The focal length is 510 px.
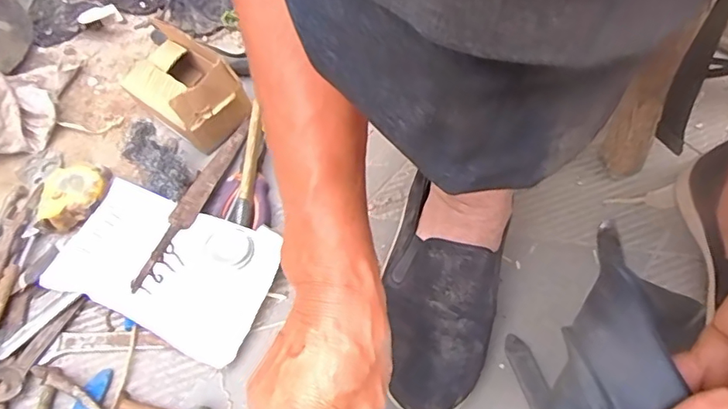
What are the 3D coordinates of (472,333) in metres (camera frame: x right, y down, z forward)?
(0.085, 0.102, 0.398)

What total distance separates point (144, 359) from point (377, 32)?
1.318 feet

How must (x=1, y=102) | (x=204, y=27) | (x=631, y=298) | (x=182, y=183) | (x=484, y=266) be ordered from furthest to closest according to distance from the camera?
(x=204, y=27), (x=1, y=102), (x=182, y=183), (x=484, y=266), (x=631, y=298)

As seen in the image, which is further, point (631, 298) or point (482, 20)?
point (631, 298)

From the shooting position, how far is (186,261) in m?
0.472

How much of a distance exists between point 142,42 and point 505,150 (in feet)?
2.176

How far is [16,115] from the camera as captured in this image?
578mm

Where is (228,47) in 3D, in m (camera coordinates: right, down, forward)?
(-0.183, -0.212, 0.703)

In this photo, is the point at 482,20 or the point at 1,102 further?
the point at 1,102

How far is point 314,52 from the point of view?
17.9cm

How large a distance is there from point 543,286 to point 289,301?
9.25 inches

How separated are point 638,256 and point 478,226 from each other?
18.4 centimetres

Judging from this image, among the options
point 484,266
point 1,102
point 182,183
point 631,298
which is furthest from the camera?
point 1,102

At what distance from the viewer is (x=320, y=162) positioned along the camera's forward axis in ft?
0.894

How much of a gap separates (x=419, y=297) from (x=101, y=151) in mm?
407

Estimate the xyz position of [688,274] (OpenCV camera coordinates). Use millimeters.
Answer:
(298, 64, 460)

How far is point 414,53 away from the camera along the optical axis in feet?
0.474

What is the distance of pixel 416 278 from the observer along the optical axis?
1.400 feet

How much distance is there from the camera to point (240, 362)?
17.33 inches

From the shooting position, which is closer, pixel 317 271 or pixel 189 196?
pixel 317 271

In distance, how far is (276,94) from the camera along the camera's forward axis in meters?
0.277

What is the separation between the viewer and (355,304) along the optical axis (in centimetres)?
27.2
